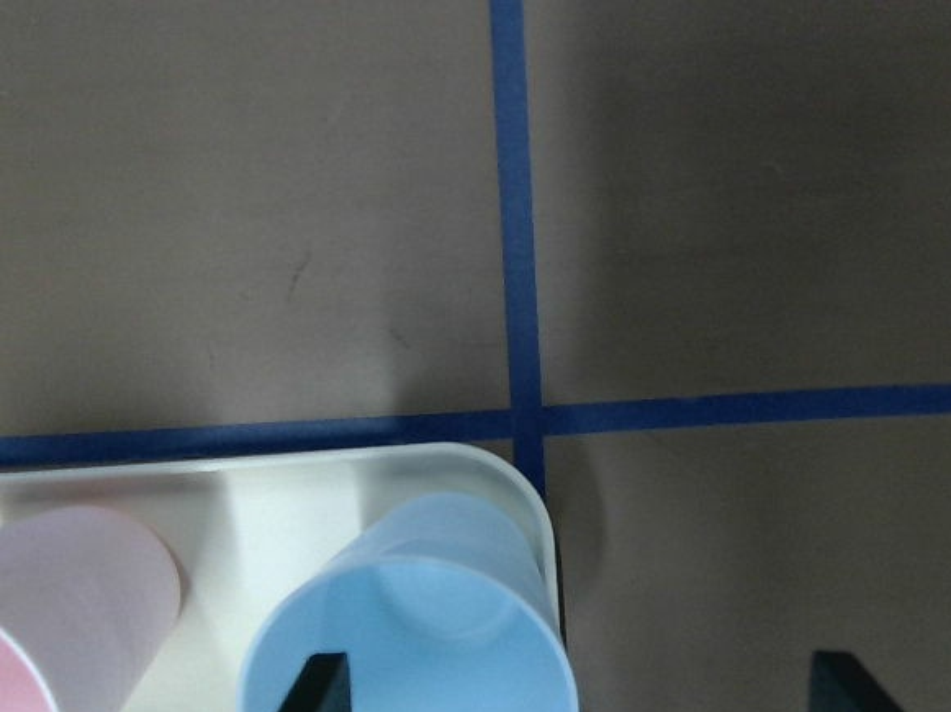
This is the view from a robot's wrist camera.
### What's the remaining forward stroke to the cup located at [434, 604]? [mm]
Approximately 88 mm

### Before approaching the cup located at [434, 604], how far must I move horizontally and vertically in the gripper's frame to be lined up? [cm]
Left: 4.4 cm, down: 2.2 cm

